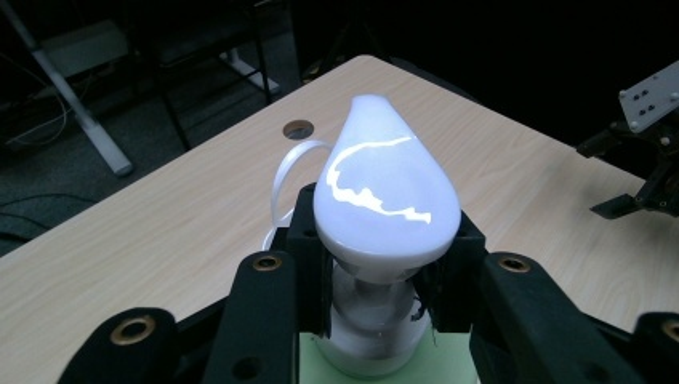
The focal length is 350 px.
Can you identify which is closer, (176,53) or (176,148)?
(176,53)

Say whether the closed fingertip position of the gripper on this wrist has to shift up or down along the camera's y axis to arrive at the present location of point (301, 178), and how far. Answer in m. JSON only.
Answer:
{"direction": "up", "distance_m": 0.027}

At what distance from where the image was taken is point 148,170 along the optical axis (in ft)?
4.550

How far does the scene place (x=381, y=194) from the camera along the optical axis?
3.15 inches

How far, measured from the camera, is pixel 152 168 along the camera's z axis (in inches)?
54.73

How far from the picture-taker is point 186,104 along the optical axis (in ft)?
5.453

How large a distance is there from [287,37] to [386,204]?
2.229 metres

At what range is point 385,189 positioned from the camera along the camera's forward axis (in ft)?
0.266

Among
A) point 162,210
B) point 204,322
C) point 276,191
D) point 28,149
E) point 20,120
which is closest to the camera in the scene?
point 204,322

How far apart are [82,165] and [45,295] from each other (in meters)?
1.295

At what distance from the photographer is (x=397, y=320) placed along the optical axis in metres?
0.108

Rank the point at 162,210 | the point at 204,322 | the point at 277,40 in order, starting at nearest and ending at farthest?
1. the point at 204,322
2. the point at 162,210
3. the point at 277,40

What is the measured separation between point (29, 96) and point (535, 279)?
2.276m

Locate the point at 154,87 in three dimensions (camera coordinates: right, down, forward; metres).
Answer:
(-0.940, -0.534, 1.754)

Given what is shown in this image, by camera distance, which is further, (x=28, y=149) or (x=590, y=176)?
(x=28, y=149)

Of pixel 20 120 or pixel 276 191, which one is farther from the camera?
pixel 20 120

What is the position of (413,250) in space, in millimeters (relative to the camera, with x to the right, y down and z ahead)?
(15, 12, 71)

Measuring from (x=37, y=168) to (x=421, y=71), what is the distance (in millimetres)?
1660

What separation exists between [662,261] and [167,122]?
169.8cm

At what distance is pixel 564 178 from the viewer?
473mm

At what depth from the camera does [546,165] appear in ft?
1.607

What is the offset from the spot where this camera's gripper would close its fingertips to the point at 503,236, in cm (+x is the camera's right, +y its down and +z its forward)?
(18.7, 4.5, 30.2)

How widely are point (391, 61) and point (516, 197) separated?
1247mm

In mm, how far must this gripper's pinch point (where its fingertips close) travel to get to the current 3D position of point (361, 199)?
35

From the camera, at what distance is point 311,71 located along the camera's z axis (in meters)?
1.720

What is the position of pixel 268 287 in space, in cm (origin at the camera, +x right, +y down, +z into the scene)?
(-1.3, 1.8, 6.4)

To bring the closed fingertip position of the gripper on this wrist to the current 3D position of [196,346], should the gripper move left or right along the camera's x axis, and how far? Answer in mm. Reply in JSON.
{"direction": "left", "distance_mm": 37}
